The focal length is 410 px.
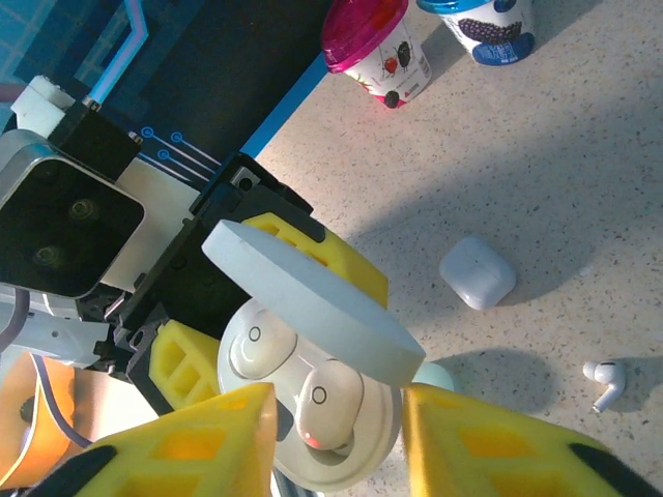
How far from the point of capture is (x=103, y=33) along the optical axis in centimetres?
52.0

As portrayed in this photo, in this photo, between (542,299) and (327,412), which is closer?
(327,412)

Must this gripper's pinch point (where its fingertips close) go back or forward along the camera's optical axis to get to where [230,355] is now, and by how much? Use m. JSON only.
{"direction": "forward", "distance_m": 0.026}

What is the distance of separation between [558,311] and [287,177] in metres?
0.38

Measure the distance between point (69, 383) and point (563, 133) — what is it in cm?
84.8

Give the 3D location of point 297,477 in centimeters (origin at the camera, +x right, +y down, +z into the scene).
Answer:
(-0.9, 5.6, 10.0)

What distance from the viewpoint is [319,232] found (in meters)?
0.13

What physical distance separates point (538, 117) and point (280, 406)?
0.36 metres

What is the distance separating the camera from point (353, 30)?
1.297 ft

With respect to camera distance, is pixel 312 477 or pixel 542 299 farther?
pixel 542 299

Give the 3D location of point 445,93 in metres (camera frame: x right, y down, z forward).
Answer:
(0.122, -0.172, 0.435)

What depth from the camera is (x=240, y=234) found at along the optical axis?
8.9 centimetres

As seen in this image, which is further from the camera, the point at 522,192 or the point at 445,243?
the point at 445,243

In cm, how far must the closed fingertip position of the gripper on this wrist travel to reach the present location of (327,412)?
0.6

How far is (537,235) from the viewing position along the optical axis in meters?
0.32

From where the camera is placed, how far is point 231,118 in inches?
26.09

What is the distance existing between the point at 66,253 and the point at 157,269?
1.45 inches

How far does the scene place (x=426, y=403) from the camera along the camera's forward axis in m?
0.08

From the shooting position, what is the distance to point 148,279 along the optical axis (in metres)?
0.16

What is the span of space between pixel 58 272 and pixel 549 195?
1.089 ft

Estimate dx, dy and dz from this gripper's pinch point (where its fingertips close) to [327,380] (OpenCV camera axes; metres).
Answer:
(-0.003, -0.003, 0.007)

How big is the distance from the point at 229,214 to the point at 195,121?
557 millimetres

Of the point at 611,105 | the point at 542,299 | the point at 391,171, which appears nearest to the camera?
the point at 542,299

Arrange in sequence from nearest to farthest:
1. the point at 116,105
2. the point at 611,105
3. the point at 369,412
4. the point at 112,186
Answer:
the point at 369,412 < the point at 112,186 < the point at 611,105 < the point at 116,105

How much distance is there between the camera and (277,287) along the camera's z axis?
3.11 inches

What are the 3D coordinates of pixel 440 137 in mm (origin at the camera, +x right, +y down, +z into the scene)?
(111, -119, 418)

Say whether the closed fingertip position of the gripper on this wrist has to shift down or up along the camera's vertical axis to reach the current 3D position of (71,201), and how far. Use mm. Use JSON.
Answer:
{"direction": "up", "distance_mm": 50}
